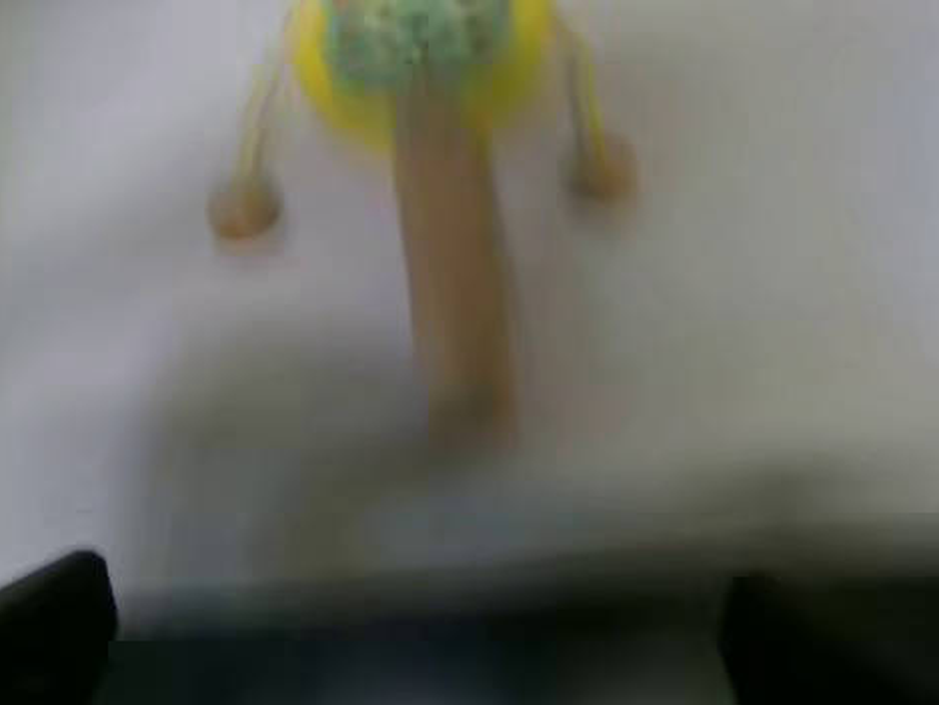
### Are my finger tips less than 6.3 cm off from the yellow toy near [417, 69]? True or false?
False

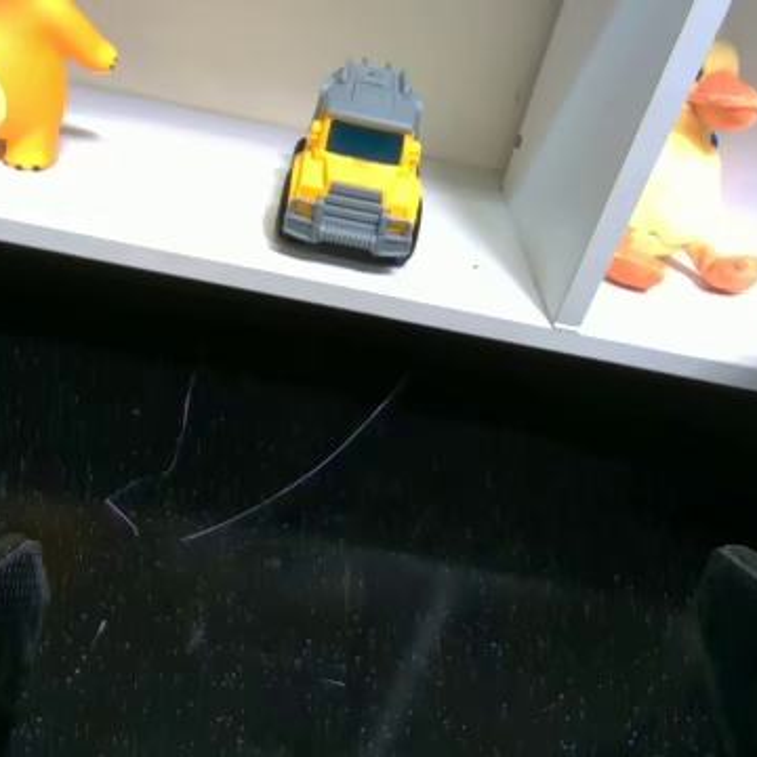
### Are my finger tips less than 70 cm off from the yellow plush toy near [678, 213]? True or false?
True

